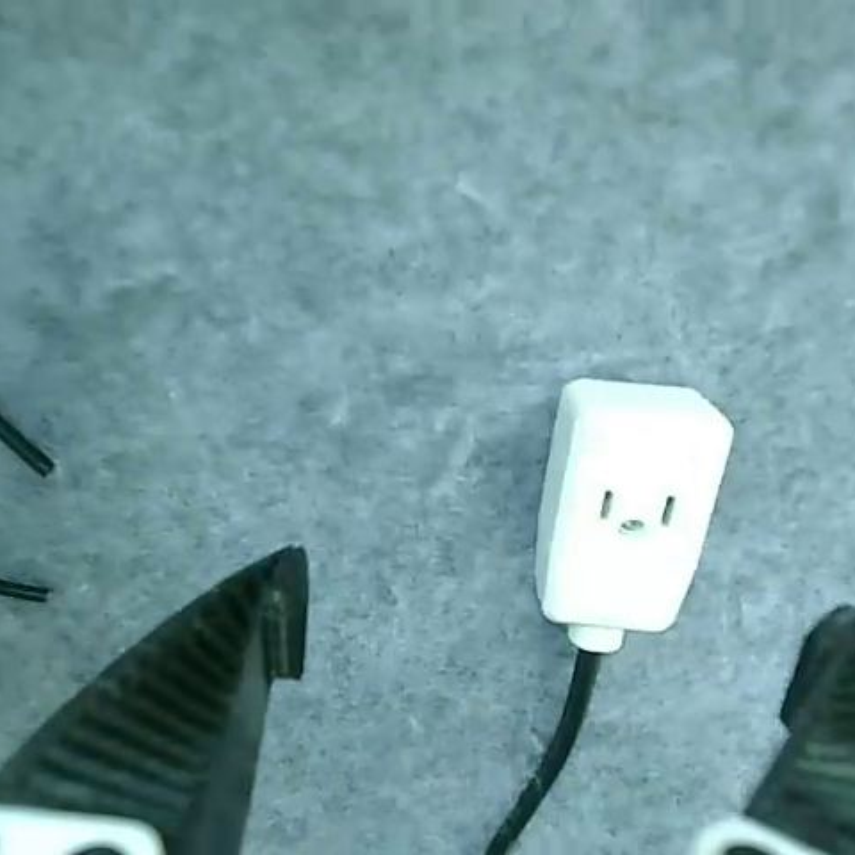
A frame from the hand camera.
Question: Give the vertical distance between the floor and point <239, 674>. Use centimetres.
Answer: 8.3 cm.

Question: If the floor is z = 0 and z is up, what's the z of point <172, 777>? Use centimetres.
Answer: 9.9 cm.

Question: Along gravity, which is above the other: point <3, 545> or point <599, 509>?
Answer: Point <599, 509>.

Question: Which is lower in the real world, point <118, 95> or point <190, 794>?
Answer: Point <118, 95>.

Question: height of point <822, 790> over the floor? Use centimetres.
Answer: 10.0 cm.

